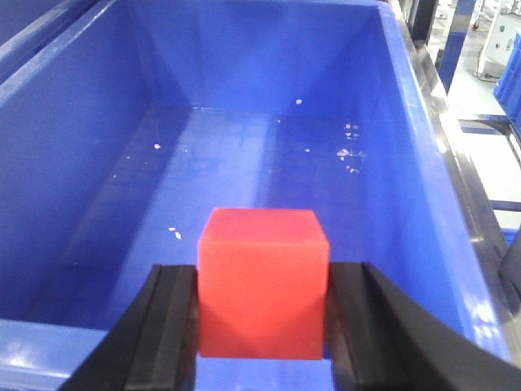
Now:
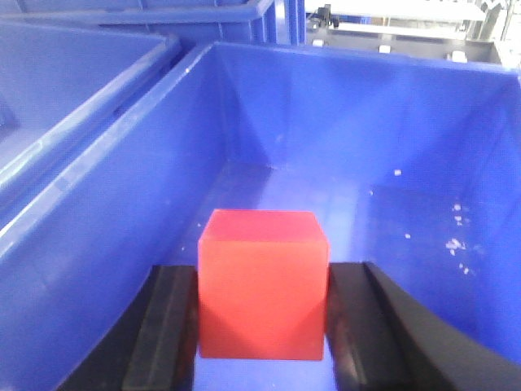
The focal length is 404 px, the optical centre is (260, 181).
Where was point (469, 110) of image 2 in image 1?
[346, 40]
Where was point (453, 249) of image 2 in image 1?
[343, 156]
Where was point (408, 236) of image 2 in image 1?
[308, 150]
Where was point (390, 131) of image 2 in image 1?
[288, 64]
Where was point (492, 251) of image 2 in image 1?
[367, 149]
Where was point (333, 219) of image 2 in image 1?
[247, 144]
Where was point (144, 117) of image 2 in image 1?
[63, 50]
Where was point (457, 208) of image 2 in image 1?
[348, 126]
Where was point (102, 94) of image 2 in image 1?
[22, 34]
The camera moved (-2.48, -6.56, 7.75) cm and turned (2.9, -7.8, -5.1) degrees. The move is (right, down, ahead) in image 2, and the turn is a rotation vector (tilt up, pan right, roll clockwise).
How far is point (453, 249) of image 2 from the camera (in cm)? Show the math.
In image 1: (343, 156)
Lens distortion: small
With the camera's turn undone = (343, 156) rotated by (-2.9, 7.8, 5.1) degrees = (403, 186)
Shift in y = 186 - 249 = -63 px
Pixels from centre = 186 - 181 = 5 px
Depth = (focal length * move down - pixels from centre * move ahead) / shift = (404 * (-6.56) - 5 * 7.75) / (-63) = (-2650.24 - 38.75) / (-63) = -2688.99 / (-63) = 42.7 cm
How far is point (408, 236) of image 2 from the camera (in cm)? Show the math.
In image 1: (308, 150)
Lens distortion: small
With the camera's turn undone = (308, 150) rotated by (-2.9, 7.8, 5.1) degrees = (367, 177)
Shift in y = 177 - 236 = -59 px
Pixels from centre = 177 - 181 = -4 px
Depth = (focal length * move down - pixels from centre * move ahead) / shift = (404 * (-6.56) - (-4) * 7.75) / (-59) = (-2650.24 - (-31)) / (-59) = -2619.24 / (-59) = 44.4 cm
